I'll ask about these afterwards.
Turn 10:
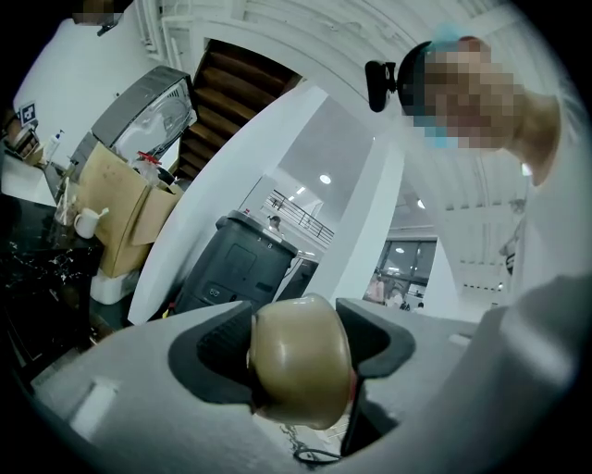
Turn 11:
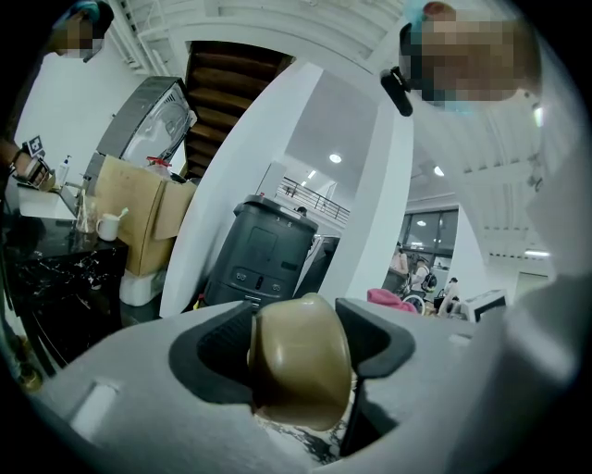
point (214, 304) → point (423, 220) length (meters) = 7.4
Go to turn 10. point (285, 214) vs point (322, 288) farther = point (285, 214)
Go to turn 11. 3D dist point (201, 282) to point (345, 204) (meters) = 6.1
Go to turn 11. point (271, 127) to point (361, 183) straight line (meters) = 0.9
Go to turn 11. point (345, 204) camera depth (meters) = 6.0
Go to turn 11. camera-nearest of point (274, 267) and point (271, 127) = point (274, 267)
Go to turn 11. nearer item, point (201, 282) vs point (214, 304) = point (214, 304)
